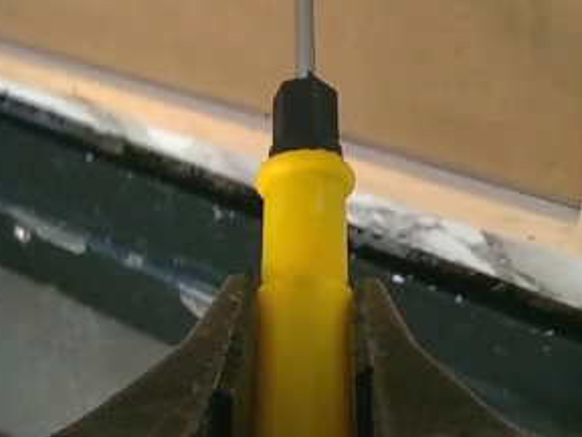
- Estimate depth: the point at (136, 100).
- 30.6cm
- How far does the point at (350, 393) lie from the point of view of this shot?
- 11.5cm
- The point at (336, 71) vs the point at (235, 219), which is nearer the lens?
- The point at (336, 71)
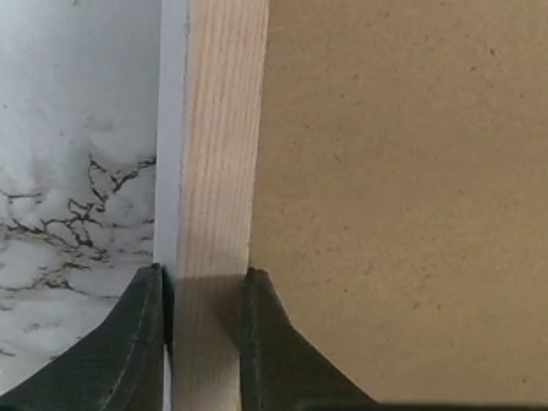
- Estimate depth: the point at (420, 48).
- 16.3cm
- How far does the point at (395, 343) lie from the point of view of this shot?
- 18.5cm
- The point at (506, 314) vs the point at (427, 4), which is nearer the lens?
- The point at (427, 4)
